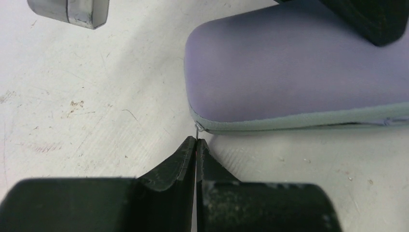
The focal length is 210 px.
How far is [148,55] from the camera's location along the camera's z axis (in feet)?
0.67

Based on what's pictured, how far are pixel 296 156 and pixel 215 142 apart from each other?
5.9 cm

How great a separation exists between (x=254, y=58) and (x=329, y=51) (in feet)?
0.13

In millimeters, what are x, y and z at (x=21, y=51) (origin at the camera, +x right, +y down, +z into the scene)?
(-219, -80, 249)

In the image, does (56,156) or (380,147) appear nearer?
(380,147)

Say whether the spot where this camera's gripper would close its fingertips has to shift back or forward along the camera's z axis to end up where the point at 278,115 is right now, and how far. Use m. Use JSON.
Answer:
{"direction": "back", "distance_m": 0.034}

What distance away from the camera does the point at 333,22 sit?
11.6 cm

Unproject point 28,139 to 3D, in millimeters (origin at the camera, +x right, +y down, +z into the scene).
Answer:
(-171, 20, 201)

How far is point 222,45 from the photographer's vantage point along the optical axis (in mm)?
123

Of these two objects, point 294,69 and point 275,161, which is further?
point 275,161

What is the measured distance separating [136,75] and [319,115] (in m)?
0.16

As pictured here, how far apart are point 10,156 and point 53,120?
52 mm

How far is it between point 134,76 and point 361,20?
6.84 inches

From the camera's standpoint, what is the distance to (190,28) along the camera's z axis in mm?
204

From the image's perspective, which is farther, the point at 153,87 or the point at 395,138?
the point at 153,87

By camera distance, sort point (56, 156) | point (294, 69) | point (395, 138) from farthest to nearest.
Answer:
point (56, 156) → point (395, 138) → point (294, 69)

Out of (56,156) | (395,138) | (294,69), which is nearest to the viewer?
(294,69)

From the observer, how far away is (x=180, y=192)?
73mm

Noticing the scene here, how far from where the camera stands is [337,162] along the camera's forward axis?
13.8 cm

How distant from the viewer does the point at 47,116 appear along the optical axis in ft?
0.67

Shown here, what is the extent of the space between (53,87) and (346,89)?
25.7 cm

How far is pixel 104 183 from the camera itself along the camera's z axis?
0.03m

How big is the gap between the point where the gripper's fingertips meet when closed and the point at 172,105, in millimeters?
46

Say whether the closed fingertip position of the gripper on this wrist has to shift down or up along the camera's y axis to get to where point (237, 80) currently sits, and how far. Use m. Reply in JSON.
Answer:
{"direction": "up", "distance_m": 0.038}

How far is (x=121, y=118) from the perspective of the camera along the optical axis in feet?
0.61

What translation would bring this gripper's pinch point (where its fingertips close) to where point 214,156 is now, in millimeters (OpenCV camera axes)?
(14, 11, 8)

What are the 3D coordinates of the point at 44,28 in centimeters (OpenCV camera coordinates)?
(-19.6, -11.1, 25.5)
